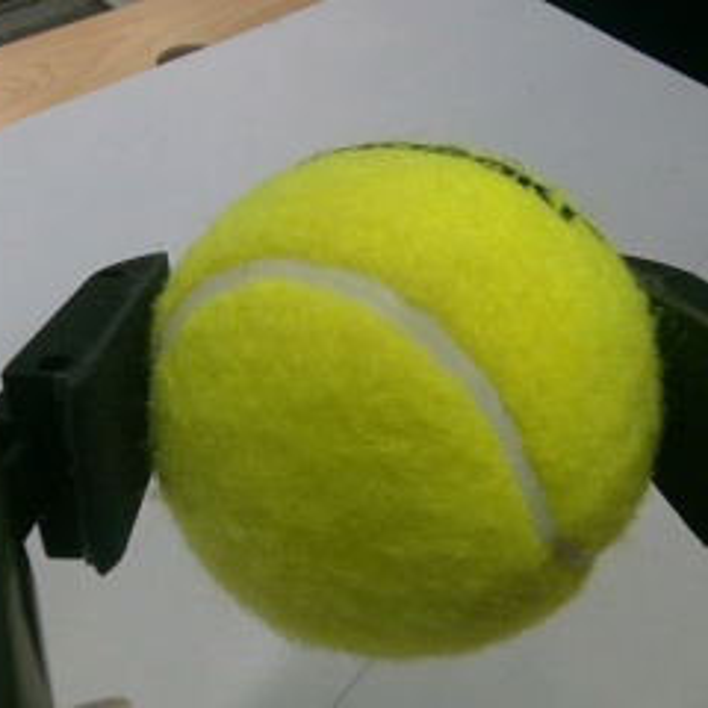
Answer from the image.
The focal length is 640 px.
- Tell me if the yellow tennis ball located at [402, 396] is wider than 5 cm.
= Yes
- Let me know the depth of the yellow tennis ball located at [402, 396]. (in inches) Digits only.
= 2.6
